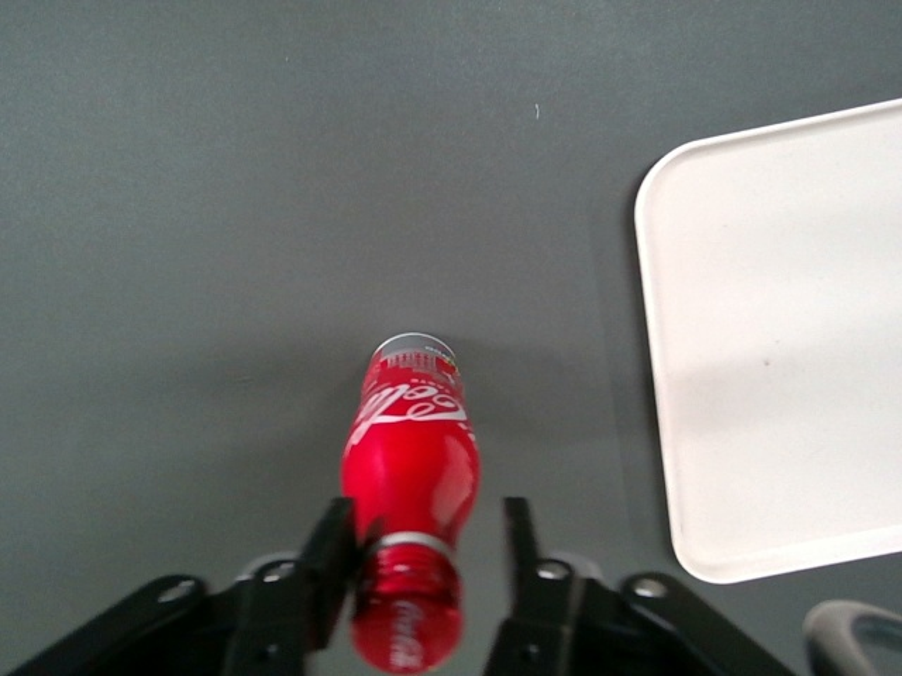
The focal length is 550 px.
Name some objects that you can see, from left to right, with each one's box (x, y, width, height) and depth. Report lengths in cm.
red coca-cola bottle: [341, 334, 138, 339], 15.7 cm
white plastic tray: [636, 100, 266, 483], 29.4 cm

